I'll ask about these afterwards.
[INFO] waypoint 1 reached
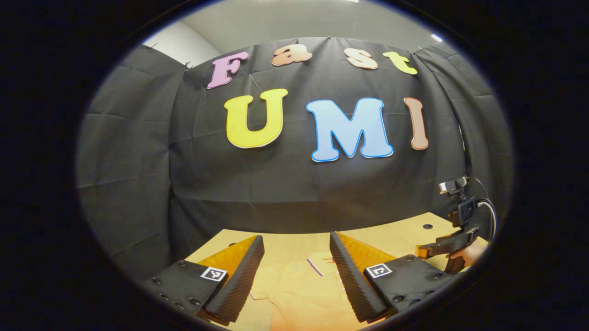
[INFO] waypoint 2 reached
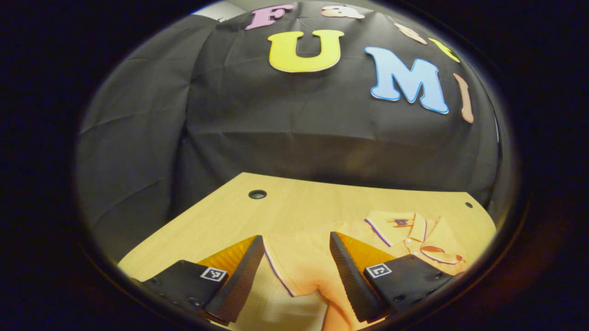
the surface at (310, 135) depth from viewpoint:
490 mm
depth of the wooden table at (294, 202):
394 mm
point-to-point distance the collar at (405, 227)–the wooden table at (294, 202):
301 mm
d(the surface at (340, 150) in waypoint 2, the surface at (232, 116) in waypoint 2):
450 mm
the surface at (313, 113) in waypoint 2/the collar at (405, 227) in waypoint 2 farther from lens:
the surface at (313, 113) in waypoint 2
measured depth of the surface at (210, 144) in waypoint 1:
685 mm
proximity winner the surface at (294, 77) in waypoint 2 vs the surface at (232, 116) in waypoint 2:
the surface at (294, 77) in waypoint 2
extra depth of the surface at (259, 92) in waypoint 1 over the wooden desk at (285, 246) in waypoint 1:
141 mm
